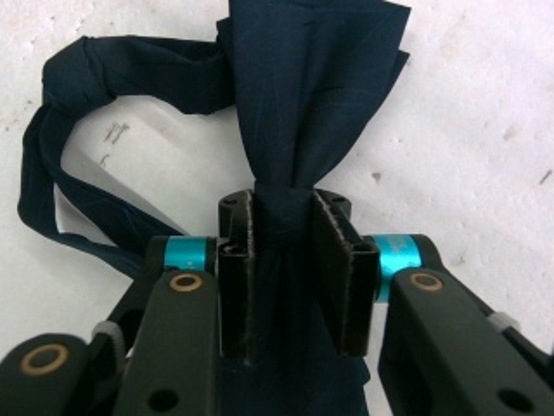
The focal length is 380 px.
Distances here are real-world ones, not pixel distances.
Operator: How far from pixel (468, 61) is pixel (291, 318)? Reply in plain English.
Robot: Roughly 9.0 centimetres.
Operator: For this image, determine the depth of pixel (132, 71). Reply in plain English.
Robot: The depth is 9.7 centimetres.
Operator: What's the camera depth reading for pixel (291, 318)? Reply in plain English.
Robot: That's 9.3 centimetres.
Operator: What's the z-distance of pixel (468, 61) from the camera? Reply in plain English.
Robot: Somewhere near 11.5 centimetres.
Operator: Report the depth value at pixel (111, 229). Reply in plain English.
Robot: 9.7 centimetres.
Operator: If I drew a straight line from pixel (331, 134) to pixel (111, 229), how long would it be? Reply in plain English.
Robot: The distance is about 6.2 centimetres.
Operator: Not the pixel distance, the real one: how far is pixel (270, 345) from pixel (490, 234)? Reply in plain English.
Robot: Just about 6.9 centimetres.
